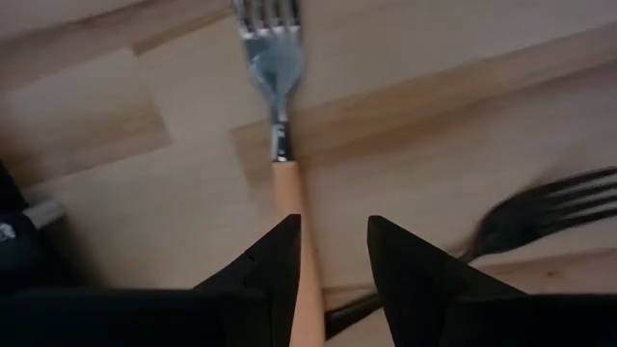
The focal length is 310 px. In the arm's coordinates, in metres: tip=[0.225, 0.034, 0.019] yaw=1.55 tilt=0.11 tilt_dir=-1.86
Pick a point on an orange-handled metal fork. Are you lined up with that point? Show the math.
Orange-handled metal fork: at (285, 183)
Going straight down, the gripper lands at: (340, 192)
Offset right in the picture ≈ -0.026 m
Offset up in the picture ≈ 0.003 m
Picture right, in the arm's axes = (cos(yaw), sin(yaw)) = (cos(1.55), sin(1.55)) = (0.021, 1.000)
Picture up, in the arm's axes = (-sin(yaw), cos(yaw)) = (-1.000, 0.021)
Move = offset right × picture right + offset up × picture up = -0.026 × (0.021, 1.000) + 0.003 × (-1.000, 0.021) = (-0.004, -0.026) m
New position = tip + move = (0.225, 0.034) + (-0.004, -0.026) = (0.221, 0.008) m
Distance to move = √((-0.004)² + (-0.026)²) = 0.026 m
Lined up (within 0.02 m)? 0.026 ≥ 0.02, so no
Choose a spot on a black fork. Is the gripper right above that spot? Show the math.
Black fork: at (540, 208)
Going straight down, the gripper lands at: (340, 192)
Offset right in the picture ≈ 0.085 m
Offset up in the picture ≈ -0.003 m
Picture right, in the arm's axes = (cos(yaw), sin(yaw)) = (cos(1.55), sin(1.55)) = (0.021, 1.000)
Picture up, in the arm's axes = (-sin(yaw), cos(yaw)) = (-1.000, 0.021)
Move = offset right × picture right + offset up × picture up = 0.085 × (0.021, 1.000) + (-0.003) × (-1.000, 0.021) = (0.005, 0.085) m
New position = tip + move = (0.225, 0.034) + (0.005, 0.085) = (0.230, 0.119) m
Distance to move = √(0.005² + 0.085²) = 0.085 m
Lined up (within 0.02 m)? 0.085 ≥ 0.02, so no
